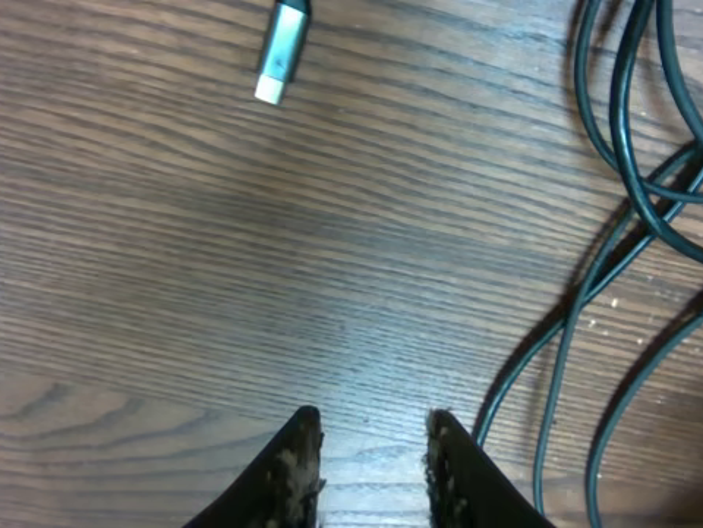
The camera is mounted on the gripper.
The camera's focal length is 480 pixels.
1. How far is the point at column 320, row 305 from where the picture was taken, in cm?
From the lens, the point at column 320, row 305 is about 17.7 cm away.
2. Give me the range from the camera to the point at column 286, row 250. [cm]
Looking through the camera, the point at column 286, row 250 is about 17.1 cm away.
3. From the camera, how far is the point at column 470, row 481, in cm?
The point at column 470, row 481 appears at a camera distance of 6.4 cm.
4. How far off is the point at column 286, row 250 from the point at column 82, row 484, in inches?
The actual distance between the point at column 82, row 484 and the point at column 286, row 250 is close to 5.9 in.
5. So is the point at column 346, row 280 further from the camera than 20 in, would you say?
No.
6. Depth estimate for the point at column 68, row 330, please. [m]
From the lens, the point at column 68, row 330 is about 0.191 m away.
